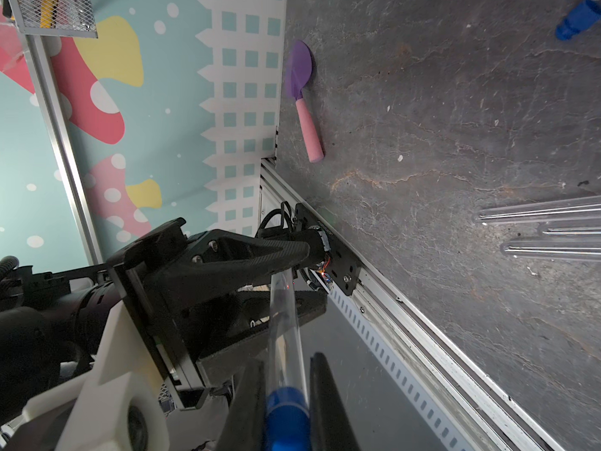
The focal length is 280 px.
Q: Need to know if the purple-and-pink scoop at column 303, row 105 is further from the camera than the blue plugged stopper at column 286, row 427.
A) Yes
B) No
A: A
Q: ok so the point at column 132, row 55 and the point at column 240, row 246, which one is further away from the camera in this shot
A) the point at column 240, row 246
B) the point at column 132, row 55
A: B
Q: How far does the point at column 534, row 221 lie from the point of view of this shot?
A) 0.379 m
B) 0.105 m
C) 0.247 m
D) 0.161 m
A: C
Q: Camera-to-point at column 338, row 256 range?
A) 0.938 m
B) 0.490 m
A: B
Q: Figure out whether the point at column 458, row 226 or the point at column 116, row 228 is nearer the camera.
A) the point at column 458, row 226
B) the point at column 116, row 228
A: A
